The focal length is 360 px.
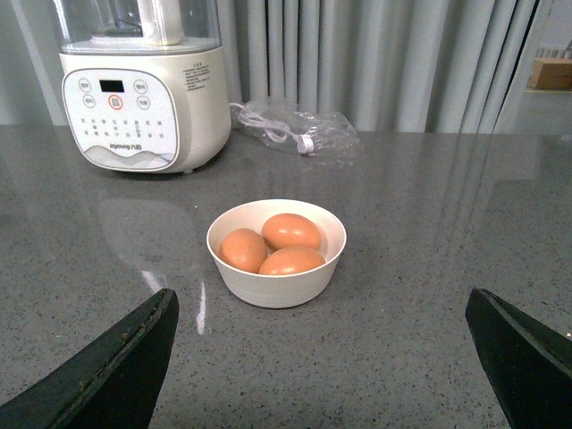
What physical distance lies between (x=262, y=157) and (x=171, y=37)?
22.3 centimetres

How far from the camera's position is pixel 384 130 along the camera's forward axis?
2.429ft

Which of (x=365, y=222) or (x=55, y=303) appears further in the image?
(x=365, y=222)

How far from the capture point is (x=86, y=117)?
0.45m

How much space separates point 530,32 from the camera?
1.986 feet

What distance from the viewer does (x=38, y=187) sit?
48.9 centimetres

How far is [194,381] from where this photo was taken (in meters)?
0.23

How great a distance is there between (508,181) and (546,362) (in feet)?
1.71

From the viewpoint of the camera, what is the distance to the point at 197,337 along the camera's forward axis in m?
0.26

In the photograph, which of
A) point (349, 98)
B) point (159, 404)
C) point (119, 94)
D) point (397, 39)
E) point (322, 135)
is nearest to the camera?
point (159, 404)

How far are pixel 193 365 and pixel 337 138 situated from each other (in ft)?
1.44

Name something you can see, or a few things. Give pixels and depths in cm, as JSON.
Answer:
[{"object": "white bowl", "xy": [295, 288], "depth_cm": 26.9}]

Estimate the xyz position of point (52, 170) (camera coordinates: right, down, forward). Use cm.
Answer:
(-35.9, -7.5, 54.0)

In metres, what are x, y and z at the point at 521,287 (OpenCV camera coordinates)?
(0.208, 0.061, 0.312)

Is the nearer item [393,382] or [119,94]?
[393,382]

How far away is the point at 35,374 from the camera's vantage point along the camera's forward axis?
23.5 centimetres

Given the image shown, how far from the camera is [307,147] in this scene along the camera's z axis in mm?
584

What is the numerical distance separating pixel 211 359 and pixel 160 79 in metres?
0.33
